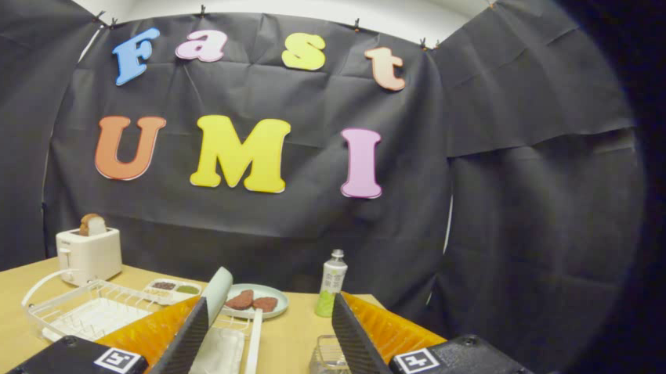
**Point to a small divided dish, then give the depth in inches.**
<173, 289>, 21in

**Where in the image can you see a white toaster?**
<88, 253>

